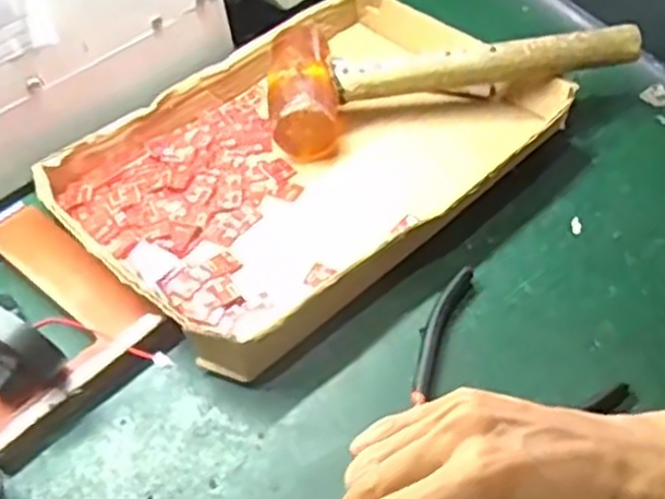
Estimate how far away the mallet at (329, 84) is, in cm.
60.9
